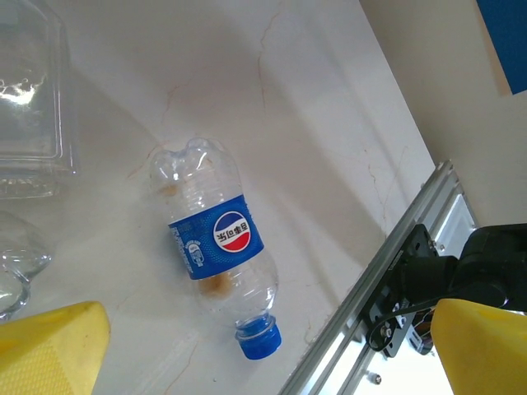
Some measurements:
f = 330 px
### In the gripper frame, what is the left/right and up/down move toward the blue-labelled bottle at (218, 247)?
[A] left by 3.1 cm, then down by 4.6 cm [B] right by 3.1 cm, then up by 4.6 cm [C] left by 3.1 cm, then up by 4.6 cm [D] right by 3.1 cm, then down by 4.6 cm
[A] left by 3.1 cm, then down by 4.6 cm

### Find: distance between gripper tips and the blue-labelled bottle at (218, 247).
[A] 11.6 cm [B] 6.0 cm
[A] 11.6 cm

